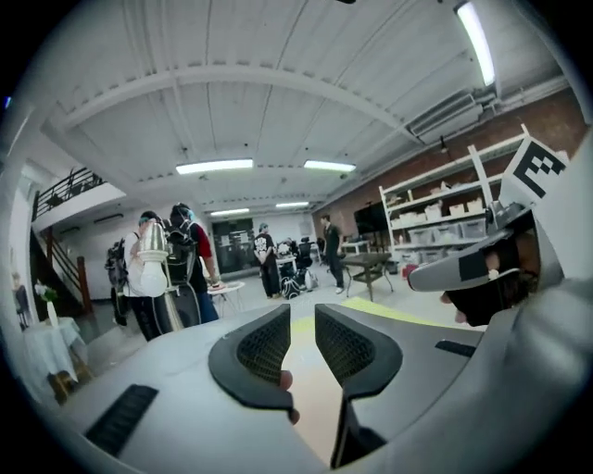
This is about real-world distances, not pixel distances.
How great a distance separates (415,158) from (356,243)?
9.015ft

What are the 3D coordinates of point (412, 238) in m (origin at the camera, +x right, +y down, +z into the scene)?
(2.176, 0.034, 2.336)

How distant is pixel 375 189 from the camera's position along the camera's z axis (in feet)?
12.20

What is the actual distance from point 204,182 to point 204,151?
1241 mm

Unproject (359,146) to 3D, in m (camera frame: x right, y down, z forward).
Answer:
(1.285, -1.978, 2.656)

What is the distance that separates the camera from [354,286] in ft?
8.54

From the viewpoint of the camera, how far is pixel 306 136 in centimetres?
220.5

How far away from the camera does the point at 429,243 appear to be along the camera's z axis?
2.04 meters

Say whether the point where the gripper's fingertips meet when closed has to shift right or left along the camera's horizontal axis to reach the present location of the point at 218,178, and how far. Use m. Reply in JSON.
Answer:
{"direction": "left", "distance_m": 1.990}

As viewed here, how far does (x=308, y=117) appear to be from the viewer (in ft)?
5.77

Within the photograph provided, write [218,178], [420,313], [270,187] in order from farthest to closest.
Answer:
[270,187] → [218,178] → [420,313]

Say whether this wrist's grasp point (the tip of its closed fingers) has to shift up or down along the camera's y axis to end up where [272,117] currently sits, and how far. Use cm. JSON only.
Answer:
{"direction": "up", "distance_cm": 178.3}

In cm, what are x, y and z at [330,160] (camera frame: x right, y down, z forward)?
(70.2, -184.6, 313.5)

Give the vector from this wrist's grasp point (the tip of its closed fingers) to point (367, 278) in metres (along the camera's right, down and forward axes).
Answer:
(0.959, 0.557, 1.802)

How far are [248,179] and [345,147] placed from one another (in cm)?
244.6

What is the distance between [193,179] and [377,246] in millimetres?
4994

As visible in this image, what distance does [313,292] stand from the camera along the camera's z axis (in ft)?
9.34

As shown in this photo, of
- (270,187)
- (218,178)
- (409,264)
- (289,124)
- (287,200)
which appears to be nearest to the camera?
(289,124)

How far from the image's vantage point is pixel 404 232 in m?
2.73

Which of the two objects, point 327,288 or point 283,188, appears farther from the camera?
point 283,188

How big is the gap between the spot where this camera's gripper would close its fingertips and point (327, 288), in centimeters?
304.1

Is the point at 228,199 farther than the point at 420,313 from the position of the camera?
Yes

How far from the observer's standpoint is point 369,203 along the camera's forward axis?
3.73 m

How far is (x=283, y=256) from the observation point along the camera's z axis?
3.37 metres

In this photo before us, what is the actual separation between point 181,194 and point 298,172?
325.0 centimetres

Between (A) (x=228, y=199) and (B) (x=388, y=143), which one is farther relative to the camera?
(A) (x=228, y=199)

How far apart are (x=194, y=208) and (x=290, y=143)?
338.5 centimetres
